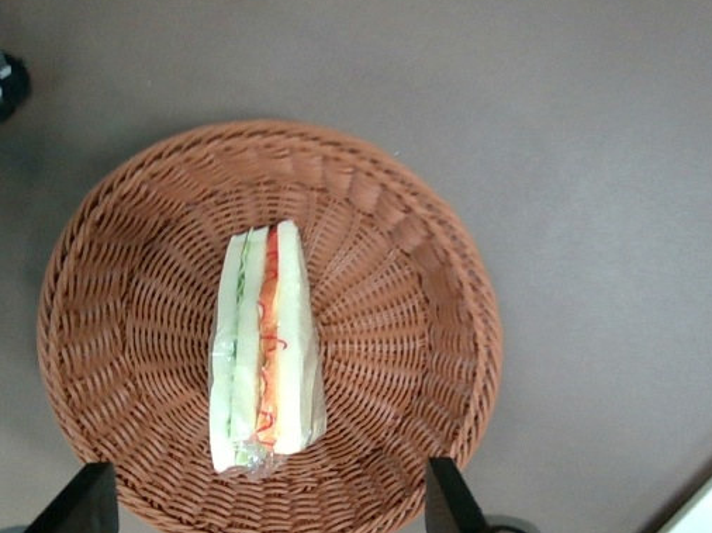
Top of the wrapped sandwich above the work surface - 12.7 cm
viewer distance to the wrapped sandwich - 28.8 cm
